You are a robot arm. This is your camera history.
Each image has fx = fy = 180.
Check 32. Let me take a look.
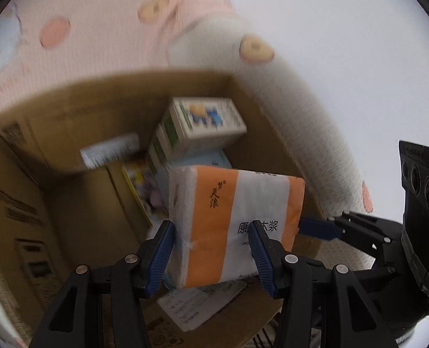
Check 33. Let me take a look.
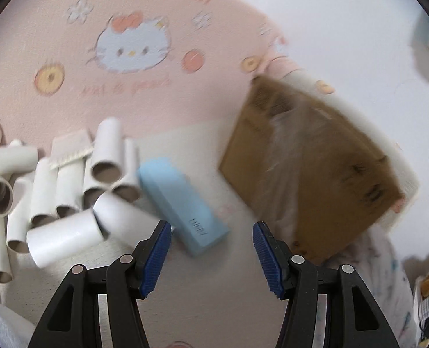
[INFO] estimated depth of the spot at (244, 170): 11 inches
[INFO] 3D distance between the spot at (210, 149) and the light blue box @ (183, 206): 7 inches
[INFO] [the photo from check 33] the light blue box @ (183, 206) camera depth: 10 inches
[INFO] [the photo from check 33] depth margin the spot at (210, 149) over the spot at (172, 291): 9 inches
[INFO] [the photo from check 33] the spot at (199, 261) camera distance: 9 inches
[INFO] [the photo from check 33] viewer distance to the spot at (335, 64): 17 inches
